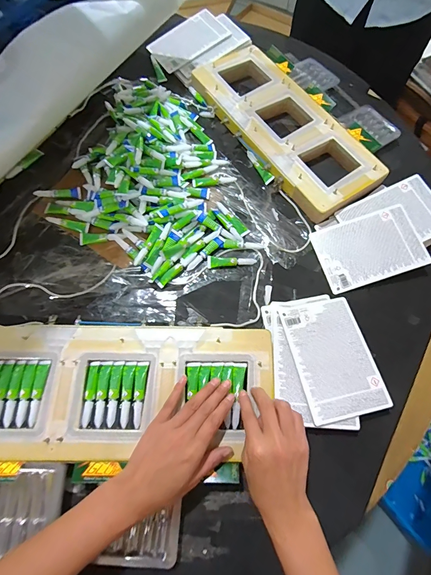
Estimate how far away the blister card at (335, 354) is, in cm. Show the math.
Edges: (316, 301), (354, 416)
Actual size ≈ 17.9 cm
Apparent size = √((354 − 316)² + (416 − 301)²) = 121 px
Focal length ≈ 320 px
Depth = focal length × actual size ÷ apparent size = 320 × 17.9 ÷ 121 = 47.3 cm
